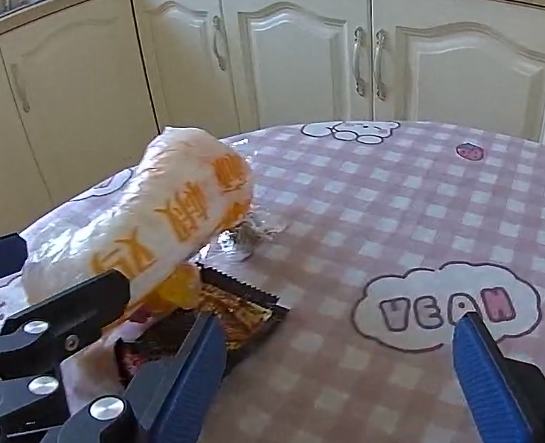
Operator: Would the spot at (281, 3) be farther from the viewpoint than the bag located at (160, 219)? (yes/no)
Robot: yes
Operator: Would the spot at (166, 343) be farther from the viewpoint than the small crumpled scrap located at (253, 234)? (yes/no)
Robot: no
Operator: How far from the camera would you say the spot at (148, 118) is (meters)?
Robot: ~1.434 meters
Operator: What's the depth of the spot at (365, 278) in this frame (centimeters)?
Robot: ~24.2 centimeters
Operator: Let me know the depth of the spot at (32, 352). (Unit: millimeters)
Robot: ~110 millimeters
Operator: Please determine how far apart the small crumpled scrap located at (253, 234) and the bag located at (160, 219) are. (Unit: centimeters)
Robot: ~7.7 centimeters
